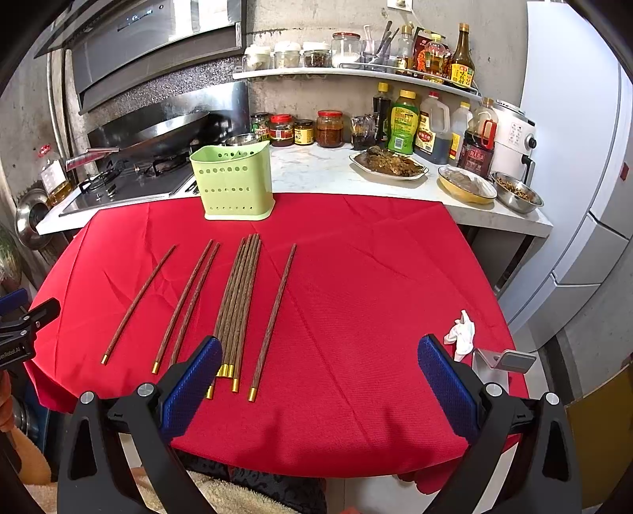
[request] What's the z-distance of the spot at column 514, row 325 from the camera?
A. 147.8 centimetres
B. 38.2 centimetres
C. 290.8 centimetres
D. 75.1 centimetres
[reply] D
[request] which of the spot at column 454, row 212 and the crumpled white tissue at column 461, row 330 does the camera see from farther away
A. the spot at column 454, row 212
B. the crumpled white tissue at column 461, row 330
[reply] A
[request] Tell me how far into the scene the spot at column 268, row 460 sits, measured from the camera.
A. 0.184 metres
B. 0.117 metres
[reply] A
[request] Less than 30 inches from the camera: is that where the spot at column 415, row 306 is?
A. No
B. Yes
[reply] B
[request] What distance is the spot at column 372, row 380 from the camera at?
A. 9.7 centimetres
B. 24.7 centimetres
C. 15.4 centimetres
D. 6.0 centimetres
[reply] B
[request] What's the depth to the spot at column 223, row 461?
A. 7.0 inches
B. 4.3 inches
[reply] A
